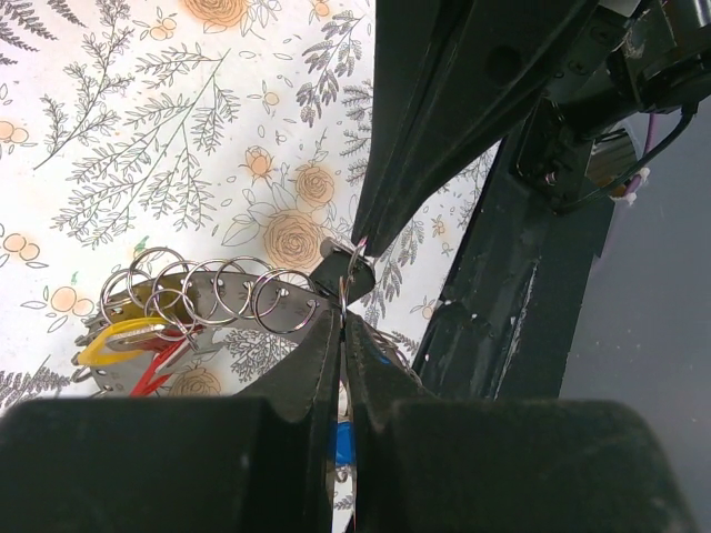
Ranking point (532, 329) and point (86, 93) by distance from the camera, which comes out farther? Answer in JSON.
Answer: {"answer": "point (532, 329)"}
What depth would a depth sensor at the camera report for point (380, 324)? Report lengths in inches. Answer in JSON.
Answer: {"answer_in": 11}
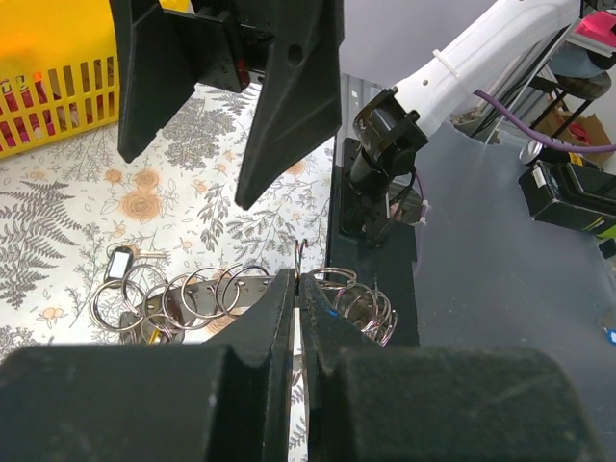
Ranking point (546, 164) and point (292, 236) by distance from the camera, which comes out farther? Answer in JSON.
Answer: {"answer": "point (546, 164)"}
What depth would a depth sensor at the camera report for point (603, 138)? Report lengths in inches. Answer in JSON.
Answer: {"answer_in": 92}
